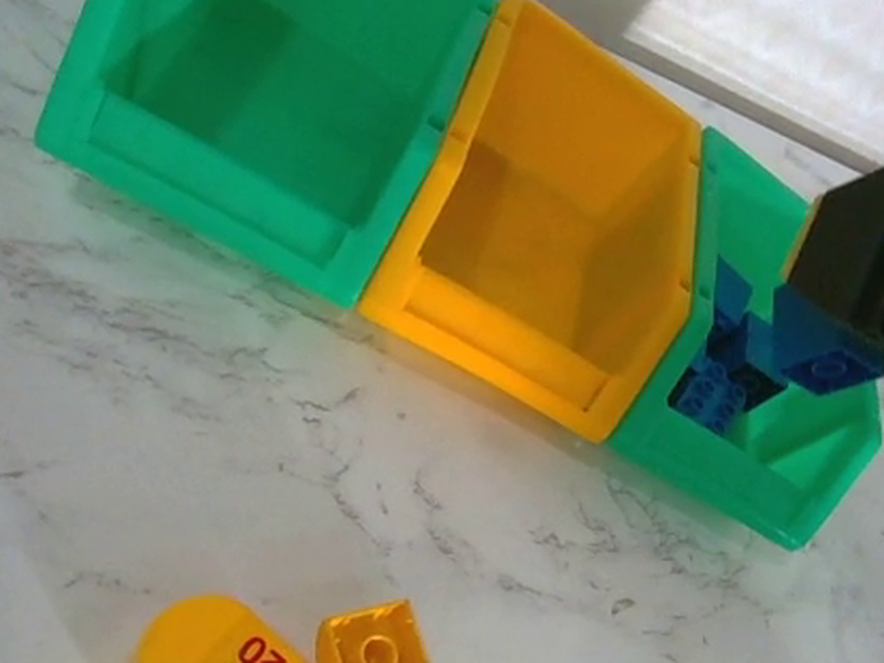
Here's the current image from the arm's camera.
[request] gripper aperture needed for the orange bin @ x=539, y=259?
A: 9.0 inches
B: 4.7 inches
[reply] B
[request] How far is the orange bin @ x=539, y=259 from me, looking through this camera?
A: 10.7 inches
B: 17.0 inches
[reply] B
